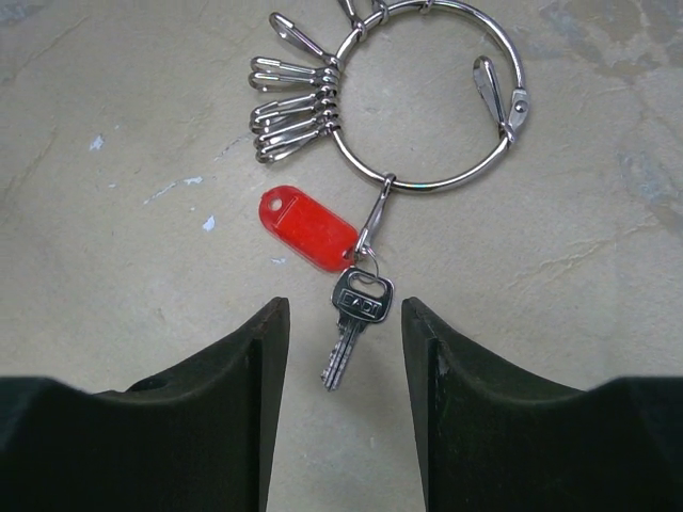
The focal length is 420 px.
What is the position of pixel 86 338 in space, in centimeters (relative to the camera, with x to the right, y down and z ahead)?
(-12.4, 3.6, 19.6)

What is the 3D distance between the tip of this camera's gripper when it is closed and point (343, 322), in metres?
0.030

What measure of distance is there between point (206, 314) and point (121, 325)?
43 mm

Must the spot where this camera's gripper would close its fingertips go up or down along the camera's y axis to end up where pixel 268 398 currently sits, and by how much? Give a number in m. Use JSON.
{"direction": "down", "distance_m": 0.021}

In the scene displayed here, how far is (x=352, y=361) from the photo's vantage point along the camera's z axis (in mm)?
178

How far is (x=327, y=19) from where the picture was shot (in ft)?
0.617

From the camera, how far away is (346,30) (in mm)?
187

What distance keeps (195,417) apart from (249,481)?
0.040m

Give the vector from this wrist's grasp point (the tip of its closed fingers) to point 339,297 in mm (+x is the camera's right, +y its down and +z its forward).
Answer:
(-3, -1, 27)

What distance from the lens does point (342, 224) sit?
178 mm

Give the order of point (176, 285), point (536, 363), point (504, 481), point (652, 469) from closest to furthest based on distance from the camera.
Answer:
point (652, 469)
point (504, 481)
point (536, 363)
point (176, 285)

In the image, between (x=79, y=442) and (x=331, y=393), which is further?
(x=331, y=393)

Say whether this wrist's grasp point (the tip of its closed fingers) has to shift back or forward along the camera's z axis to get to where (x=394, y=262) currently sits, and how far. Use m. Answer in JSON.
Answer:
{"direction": "forward", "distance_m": 0.028}

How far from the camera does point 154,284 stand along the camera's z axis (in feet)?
0.632

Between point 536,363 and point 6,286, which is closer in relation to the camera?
point 536,363

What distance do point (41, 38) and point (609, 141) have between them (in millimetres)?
272

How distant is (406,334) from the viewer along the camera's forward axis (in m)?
0.145

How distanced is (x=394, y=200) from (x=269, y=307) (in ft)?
0.250

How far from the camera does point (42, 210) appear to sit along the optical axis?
0.667 feet

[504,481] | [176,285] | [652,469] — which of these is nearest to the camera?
[652,469]

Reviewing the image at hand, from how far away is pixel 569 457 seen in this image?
4.4 cm

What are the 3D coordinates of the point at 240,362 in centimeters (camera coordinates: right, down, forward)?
(-2.3, 2.1, 8.8)

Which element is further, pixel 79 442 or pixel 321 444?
pixel 321 444

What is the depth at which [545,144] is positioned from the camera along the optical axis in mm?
172

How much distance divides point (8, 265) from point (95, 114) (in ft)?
0.282

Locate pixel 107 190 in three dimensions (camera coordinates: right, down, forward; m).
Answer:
(-0.116, -0.034, 0.199)

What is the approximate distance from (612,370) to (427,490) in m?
0.103
